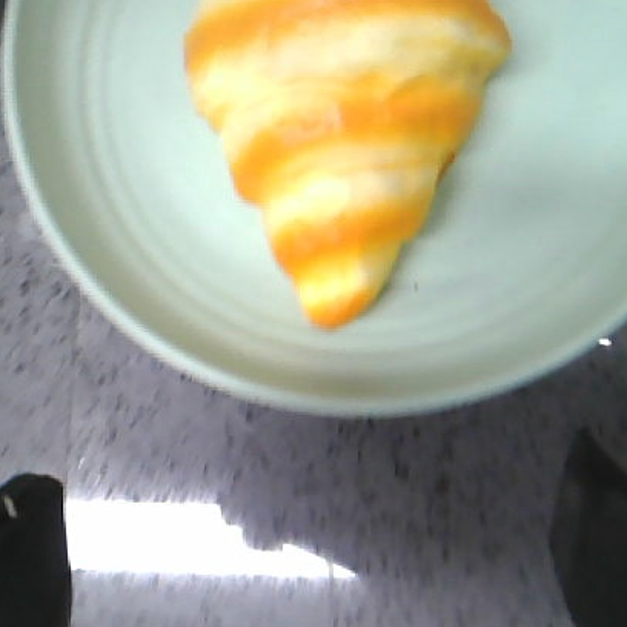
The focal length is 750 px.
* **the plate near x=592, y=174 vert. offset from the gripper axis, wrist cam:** Up by 1.3in.
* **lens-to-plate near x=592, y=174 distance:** 8.2in.
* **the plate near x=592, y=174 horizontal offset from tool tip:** Right by 3.1in.
